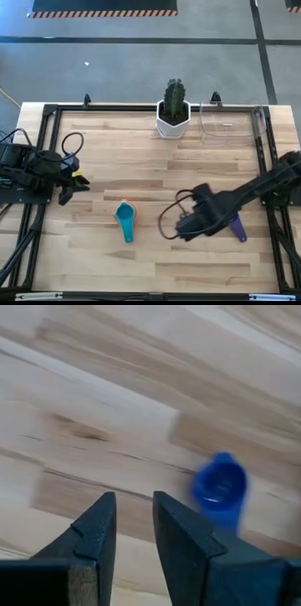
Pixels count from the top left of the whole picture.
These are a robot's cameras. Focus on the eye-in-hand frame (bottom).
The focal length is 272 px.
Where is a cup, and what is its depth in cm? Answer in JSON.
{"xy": [219, 484], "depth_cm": 26.2}
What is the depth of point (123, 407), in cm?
25.1
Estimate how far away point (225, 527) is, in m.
0.26
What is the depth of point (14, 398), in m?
0.23
